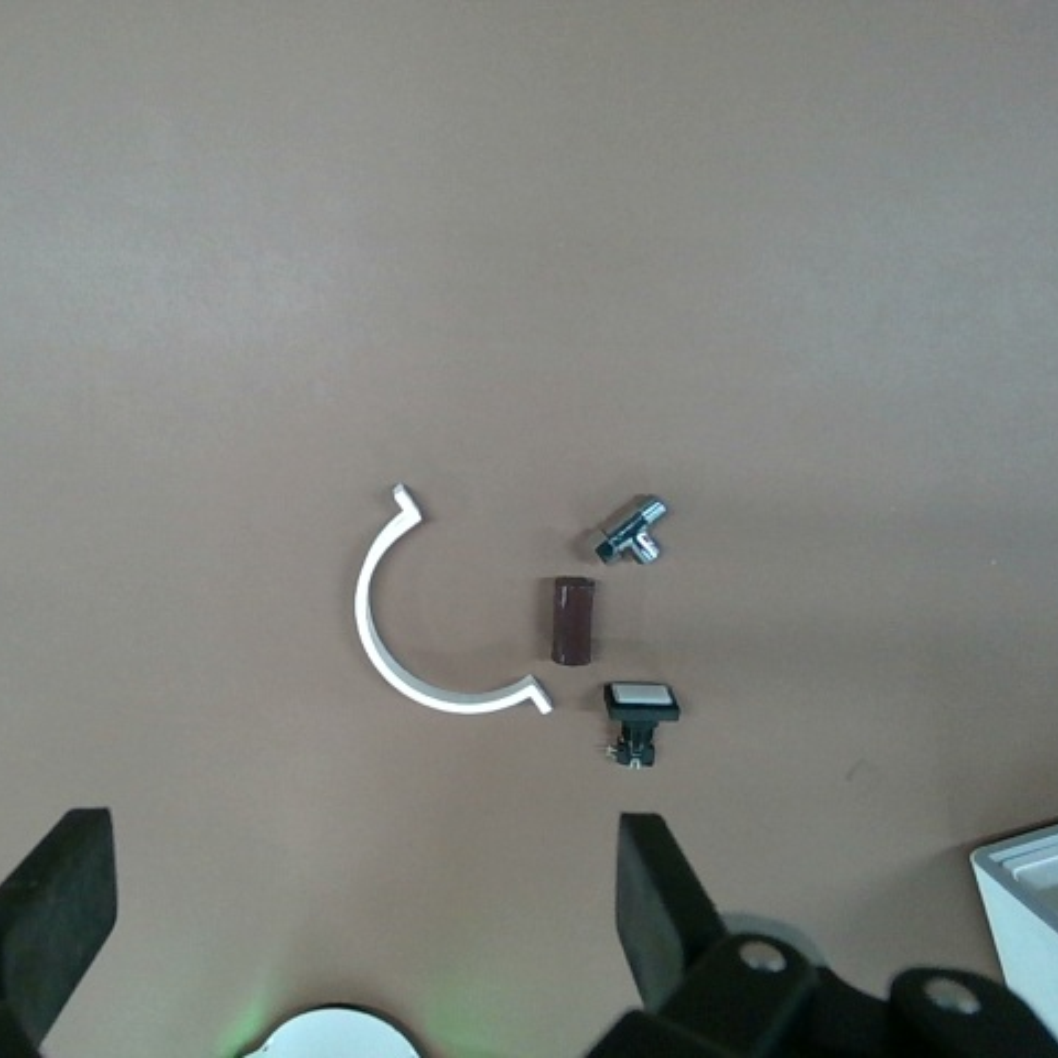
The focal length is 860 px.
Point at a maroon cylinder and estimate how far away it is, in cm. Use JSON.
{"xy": [571, 649], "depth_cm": 61.8}
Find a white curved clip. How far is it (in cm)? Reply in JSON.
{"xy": [527, 688], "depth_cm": 63.0}
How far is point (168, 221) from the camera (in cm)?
59.8
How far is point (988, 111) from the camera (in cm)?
56.2
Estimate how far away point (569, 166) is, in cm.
58.0
